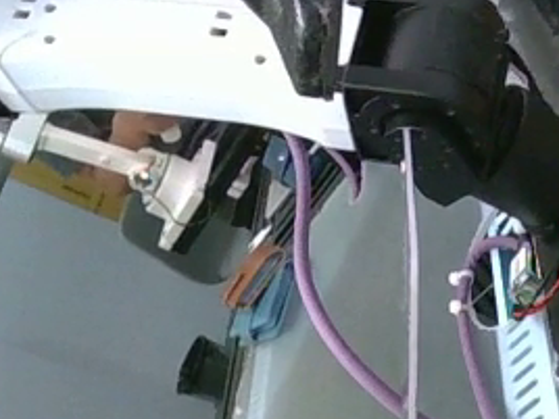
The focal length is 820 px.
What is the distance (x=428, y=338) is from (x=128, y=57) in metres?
0.263

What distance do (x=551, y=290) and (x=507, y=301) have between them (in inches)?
2.22

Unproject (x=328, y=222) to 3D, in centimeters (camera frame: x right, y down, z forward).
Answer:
(5.1, 1.3, 82.3)

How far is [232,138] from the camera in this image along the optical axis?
141.0 centimetres

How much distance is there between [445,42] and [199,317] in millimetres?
3602

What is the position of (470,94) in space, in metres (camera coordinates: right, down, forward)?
(0.085, -0.051, 0.357)

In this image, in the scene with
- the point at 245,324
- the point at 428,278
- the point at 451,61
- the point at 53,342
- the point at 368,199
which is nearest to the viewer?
the point at 451,61

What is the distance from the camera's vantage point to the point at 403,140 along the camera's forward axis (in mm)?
372

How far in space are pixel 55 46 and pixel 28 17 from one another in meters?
0.022

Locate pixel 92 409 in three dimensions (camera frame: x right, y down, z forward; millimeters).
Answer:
(-780, 853, 3549)

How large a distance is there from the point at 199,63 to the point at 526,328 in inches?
8.67

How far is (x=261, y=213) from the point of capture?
3.666 feet

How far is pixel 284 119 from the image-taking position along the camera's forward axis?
1.322ft

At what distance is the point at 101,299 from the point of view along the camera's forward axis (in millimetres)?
3819

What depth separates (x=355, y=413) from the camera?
587mm

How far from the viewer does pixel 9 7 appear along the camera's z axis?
16.81 inches

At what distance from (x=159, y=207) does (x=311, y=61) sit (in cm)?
135.1

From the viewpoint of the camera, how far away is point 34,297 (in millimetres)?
3755

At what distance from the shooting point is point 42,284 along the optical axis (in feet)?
12.428

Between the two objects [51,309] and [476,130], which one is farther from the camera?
[51,309]

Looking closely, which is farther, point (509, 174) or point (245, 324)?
point (245, 324)

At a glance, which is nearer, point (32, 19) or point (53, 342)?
point (32, 19)

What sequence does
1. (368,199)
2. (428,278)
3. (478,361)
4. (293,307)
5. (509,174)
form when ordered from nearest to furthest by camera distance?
(509,174)
(478,361)
(428,278)
(368,199)
(293,307)
